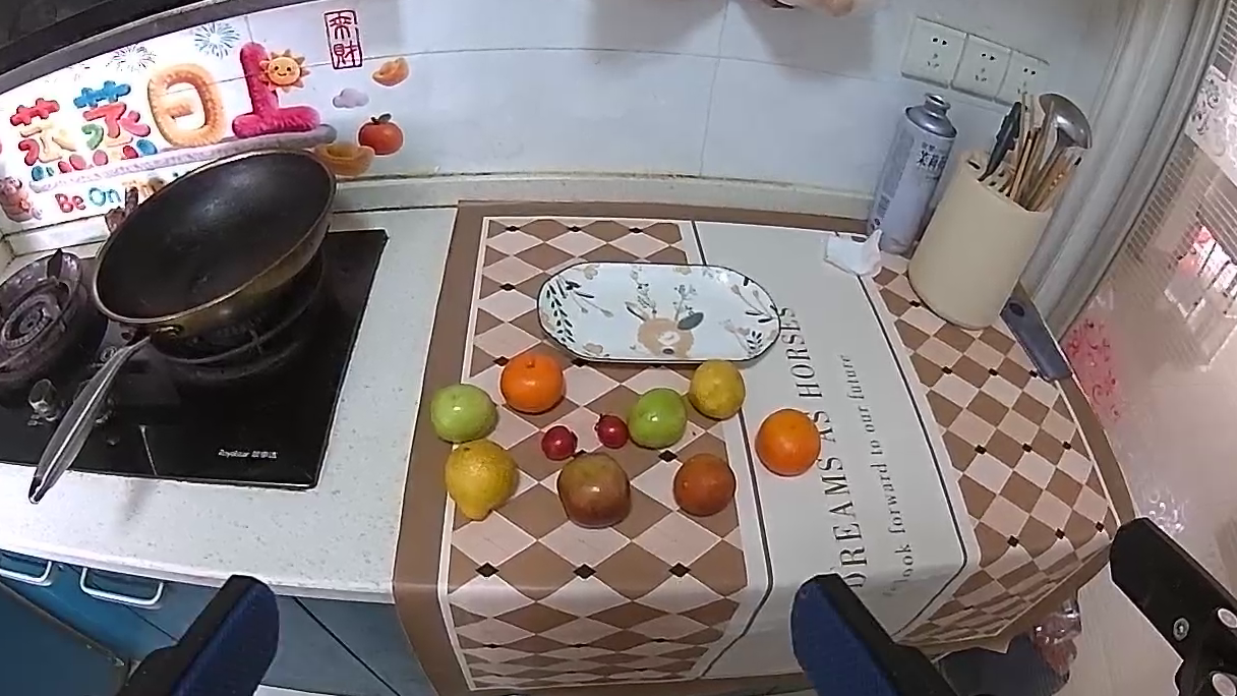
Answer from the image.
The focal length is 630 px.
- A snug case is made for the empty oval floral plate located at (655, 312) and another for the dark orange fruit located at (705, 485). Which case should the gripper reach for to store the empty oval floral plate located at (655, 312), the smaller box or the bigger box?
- The bigger box
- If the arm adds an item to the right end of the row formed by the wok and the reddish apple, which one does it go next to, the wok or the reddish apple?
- The reddish apple
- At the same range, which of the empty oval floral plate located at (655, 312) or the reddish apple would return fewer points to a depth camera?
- The reddish apple
